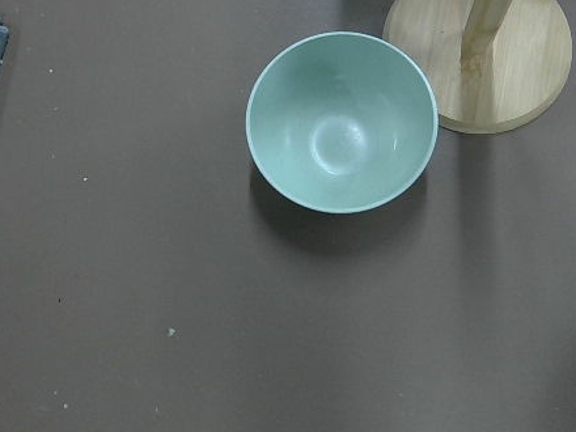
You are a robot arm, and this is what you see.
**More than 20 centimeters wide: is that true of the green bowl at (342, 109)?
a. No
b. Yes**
a

